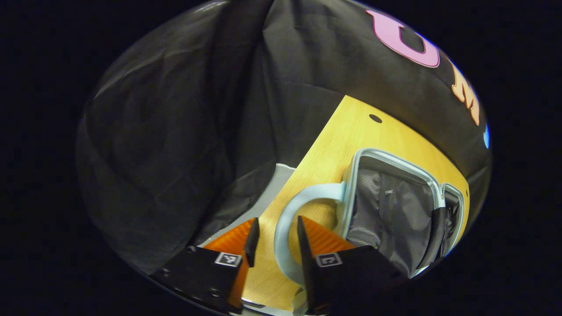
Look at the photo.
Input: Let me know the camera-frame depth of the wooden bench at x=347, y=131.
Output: 30.3 centimeters
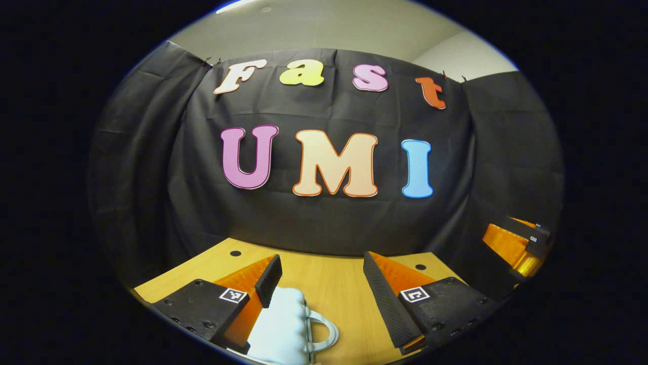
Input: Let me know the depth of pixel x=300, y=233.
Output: 66.1 centimeters
